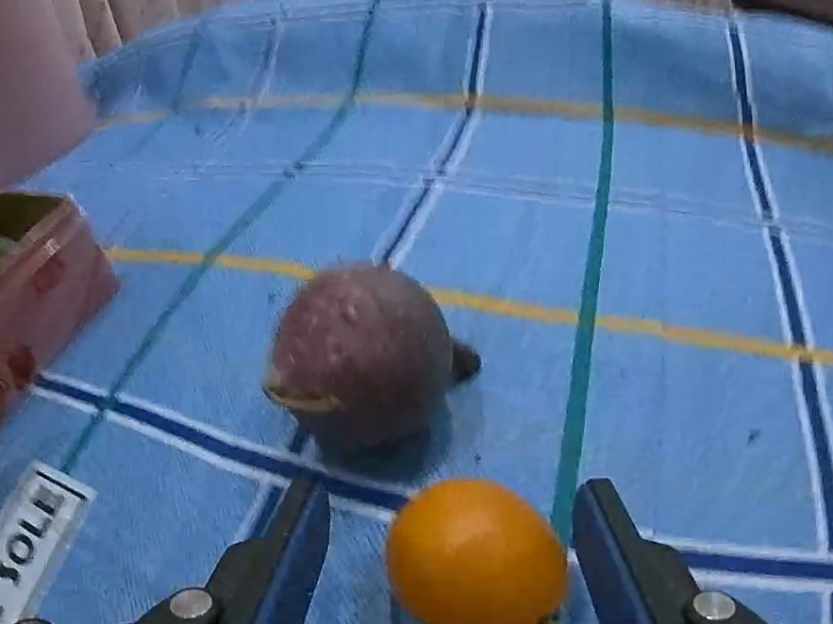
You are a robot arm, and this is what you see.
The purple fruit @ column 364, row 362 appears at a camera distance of 134 millimeters.
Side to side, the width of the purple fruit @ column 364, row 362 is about 46 millimeters.
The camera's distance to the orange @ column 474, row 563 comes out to 103 millimeters.
